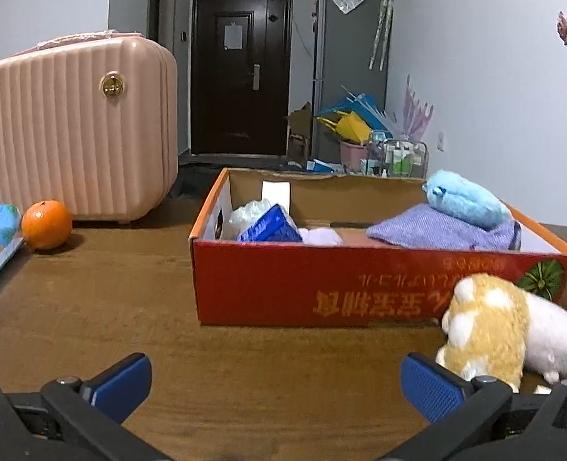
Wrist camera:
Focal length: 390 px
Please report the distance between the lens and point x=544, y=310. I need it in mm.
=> 236
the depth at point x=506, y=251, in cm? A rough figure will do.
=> 28
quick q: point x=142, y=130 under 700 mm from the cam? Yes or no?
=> Yes
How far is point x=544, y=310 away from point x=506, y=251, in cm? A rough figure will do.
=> 6
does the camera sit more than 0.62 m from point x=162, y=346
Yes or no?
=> No
